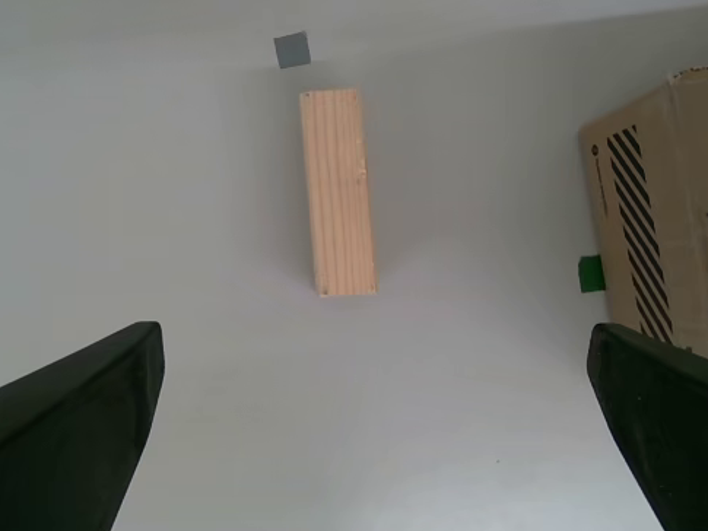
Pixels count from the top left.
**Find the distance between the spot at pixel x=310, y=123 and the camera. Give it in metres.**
0.340

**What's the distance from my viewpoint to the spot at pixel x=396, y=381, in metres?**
0.406

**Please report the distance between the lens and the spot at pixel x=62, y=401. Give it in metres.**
0.071

